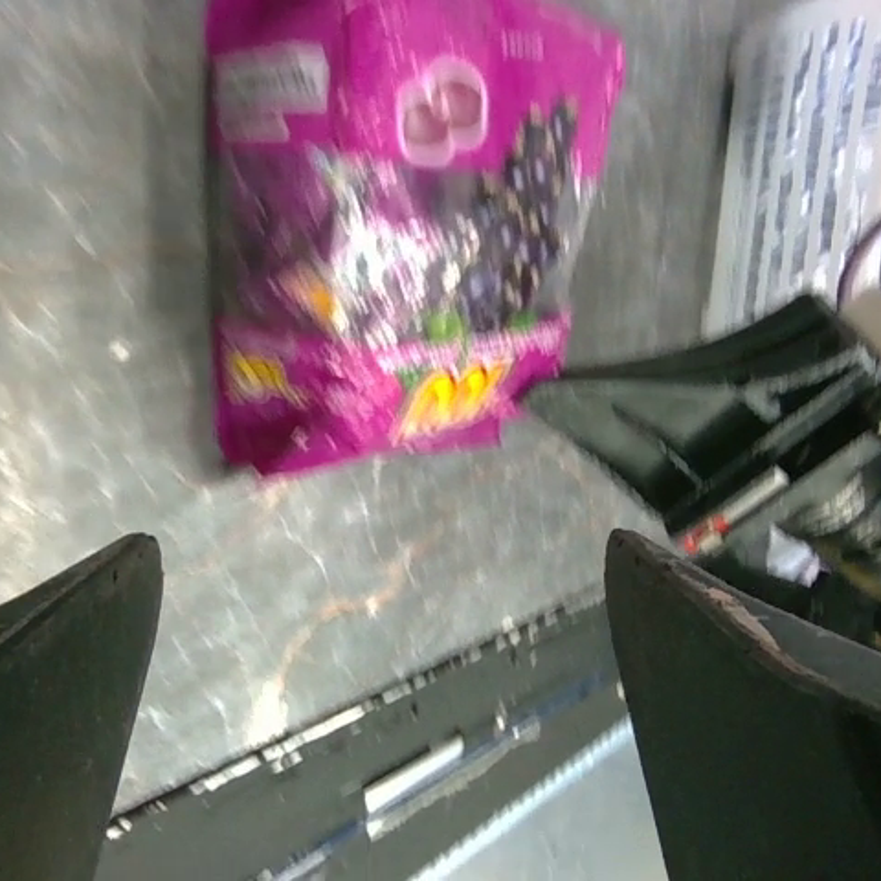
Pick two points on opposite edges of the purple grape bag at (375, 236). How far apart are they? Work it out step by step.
Actual span: about 12.5 cm
Endpoints: (213, 236), (580, 236)
Apparent span = 580 - 213 = 367 px
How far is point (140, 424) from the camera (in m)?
0.250
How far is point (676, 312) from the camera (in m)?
0.483
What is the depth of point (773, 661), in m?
0.083
